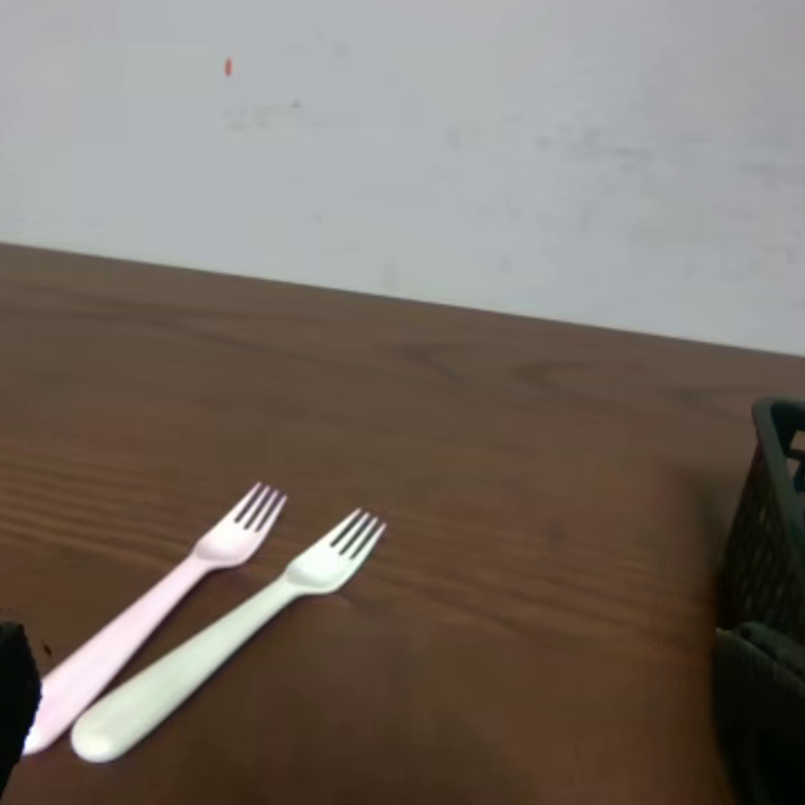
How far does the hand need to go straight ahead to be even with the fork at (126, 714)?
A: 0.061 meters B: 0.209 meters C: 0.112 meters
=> C
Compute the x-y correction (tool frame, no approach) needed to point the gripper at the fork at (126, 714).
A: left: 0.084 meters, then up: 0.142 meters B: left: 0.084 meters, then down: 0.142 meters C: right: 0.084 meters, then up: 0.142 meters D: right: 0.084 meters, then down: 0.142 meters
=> B
